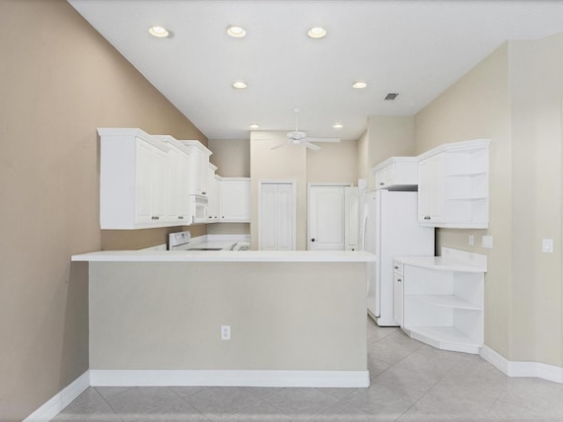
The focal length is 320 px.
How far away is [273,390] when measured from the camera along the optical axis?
104 inches

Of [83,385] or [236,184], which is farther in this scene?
[236,184]

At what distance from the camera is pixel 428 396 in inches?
99.7

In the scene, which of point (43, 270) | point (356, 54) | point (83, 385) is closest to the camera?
point (43, 270)

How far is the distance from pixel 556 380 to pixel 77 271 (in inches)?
166

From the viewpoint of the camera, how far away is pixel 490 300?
3.18 metres

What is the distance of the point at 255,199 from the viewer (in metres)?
5.95

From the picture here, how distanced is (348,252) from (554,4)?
98.9 inches

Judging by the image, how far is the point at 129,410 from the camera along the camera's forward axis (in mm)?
2384

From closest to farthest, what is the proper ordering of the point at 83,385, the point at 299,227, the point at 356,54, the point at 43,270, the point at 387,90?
1. the point at 43,270
2. the point at 83,385
3. the point at 356,54
4. the point at 387,90
5. the point at 299,227

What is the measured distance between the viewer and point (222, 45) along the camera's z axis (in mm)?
3036

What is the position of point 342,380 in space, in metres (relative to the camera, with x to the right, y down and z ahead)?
(0.52, 1.44, 2.68)

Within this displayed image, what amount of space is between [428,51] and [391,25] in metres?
0.67

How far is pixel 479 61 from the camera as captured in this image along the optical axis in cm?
330

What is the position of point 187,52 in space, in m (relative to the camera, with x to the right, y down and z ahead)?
(-0.93, -1.58, 3.16)

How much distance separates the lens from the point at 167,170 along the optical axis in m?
3.36

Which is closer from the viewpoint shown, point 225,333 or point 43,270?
point 43,270

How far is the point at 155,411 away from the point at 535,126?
159 inches

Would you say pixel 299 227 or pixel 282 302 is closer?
pixel 282 302

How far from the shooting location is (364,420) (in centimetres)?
223

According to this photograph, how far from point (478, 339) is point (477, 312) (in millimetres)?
288

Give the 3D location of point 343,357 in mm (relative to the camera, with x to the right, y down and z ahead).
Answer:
(534, 1256, 2700)

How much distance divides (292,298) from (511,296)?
205 centimetres
